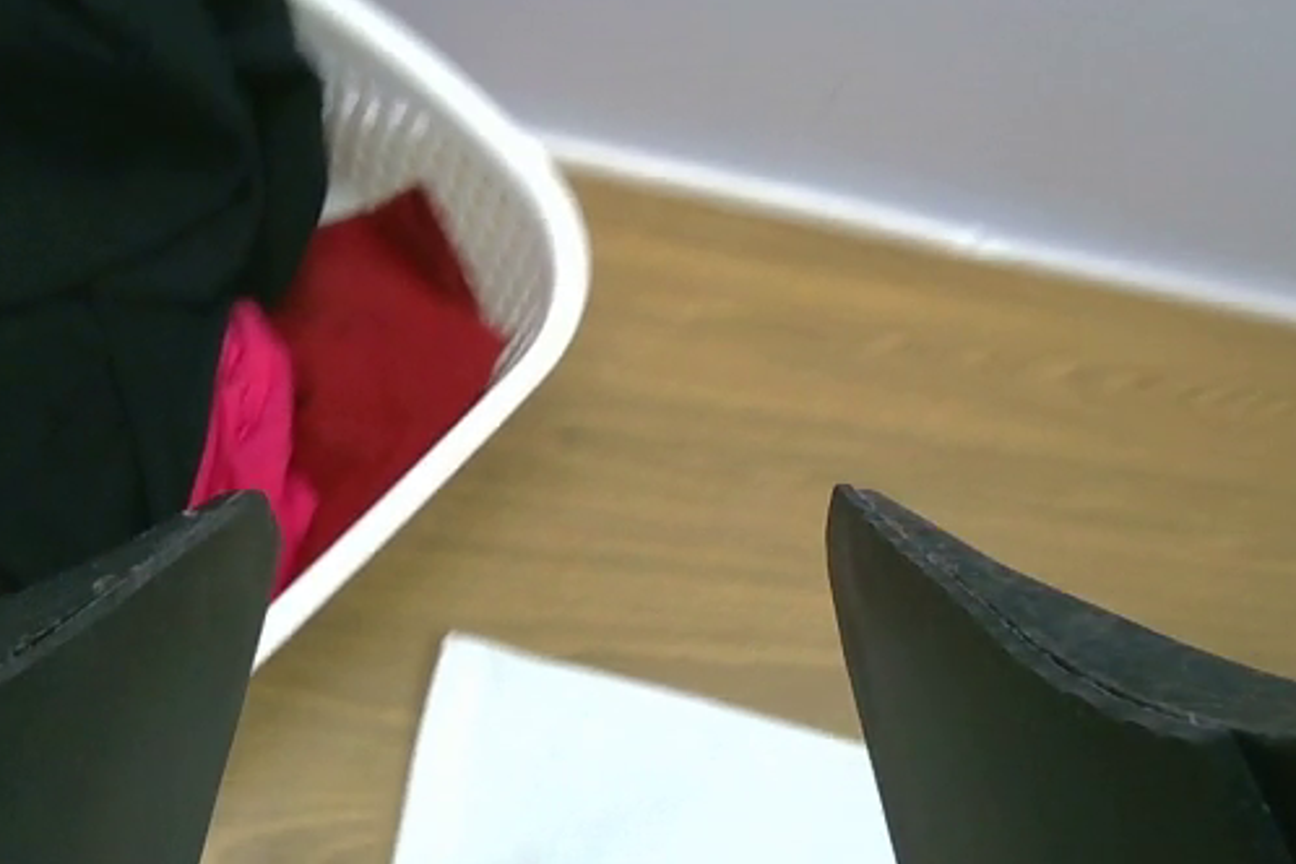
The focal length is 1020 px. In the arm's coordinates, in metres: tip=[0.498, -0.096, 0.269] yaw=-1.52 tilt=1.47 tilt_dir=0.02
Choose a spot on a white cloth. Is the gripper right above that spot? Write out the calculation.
White cloth: at (620, 841)
Where the gripper would land: (405, 817)
Gap right in the picture: about 0.074 m
Gap up in the picture: about -0.005 m
Picture right, in the arm's axes = (cos(yaw), sin(yaw)) = (cos(-1.52), sin(-1.52)) = (0.051, -0.999)
Picture up, in the arm's axes = (-sin(yaw), cos(yaw)) = (0.999, 0.051)
Move = gap right * picture right + gap up * picture up = 0.074 * (0.051, -0.999) + (-0.005) * (0.999, 0.051) = (-0.001, -0.074) m
Goal = tip + move = (0.498, -0.096) + (-0.001, -0.074) = (0.497, -0.170) m
Length of the move = sqrt((-0.001)^2 + (-0.074)^2) = 0.074 m
Lined up (within 0.02 m)? 0.074 >= 0.02, so no
